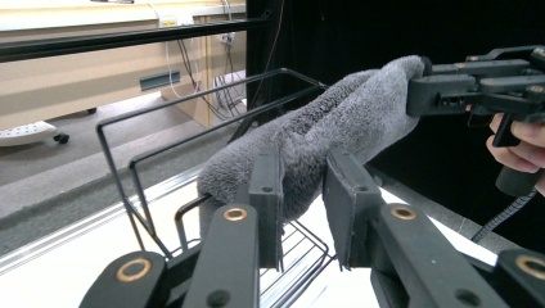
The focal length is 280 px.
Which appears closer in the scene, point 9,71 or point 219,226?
point 219,226

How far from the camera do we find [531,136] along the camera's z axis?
176 millimetres

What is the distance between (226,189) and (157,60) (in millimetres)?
1450

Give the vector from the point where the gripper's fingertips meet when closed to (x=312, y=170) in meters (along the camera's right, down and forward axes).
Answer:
(0.007, -0.001, 0.003)

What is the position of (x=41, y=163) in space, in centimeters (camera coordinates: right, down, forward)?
(-116.8, 4.8, 139.8)

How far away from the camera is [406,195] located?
1.43m

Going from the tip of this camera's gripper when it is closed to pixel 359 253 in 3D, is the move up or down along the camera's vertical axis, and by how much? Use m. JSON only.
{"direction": "down", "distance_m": 0.020}

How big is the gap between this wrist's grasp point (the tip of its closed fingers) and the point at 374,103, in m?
0.07

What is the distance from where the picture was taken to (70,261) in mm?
400

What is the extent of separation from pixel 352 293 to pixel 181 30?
1.03 m

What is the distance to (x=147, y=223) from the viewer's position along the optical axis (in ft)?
0.70

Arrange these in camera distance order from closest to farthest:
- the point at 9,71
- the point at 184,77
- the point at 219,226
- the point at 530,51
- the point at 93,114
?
the point at 219,226 < the point at 530,51 < the point at 9,71 < the point at 184,77 < the point at 93,114

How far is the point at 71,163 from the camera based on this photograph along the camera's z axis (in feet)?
4.66

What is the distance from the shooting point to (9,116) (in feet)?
3.50

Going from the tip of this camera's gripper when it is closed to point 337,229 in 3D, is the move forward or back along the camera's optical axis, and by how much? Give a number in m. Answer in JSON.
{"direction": "back", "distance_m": 0.027}

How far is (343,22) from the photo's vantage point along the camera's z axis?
1283 millimetres

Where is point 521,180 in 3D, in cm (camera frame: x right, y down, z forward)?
(19.8, 2.1, 22.0)

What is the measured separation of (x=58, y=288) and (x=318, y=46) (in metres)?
1.39

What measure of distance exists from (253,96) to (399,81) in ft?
5.01

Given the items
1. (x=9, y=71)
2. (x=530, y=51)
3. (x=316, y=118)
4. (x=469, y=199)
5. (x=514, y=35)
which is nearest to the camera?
(x=316, y=118)

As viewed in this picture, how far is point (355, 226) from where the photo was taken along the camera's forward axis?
7.6 centimetres

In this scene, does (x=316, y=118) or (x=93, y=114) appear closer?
(x=316, y=118)

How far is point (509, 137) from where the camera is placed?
184 mm

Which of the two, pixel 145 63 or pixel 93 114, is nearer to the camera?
pixel 145 63

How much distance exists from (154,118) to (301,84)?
0.98m

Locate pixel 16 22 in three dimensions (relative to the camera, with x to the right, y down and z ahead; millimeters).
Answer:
(-849, -436, 919)

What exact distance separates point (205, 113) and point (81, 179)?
2.482ft
